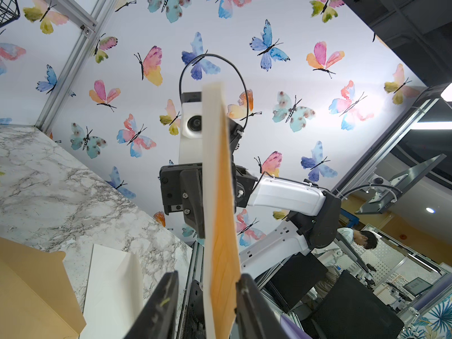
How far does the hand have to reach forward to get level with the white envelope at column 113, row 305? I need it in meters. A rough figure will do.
0.17 m

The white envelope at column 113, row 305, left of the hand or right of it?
left

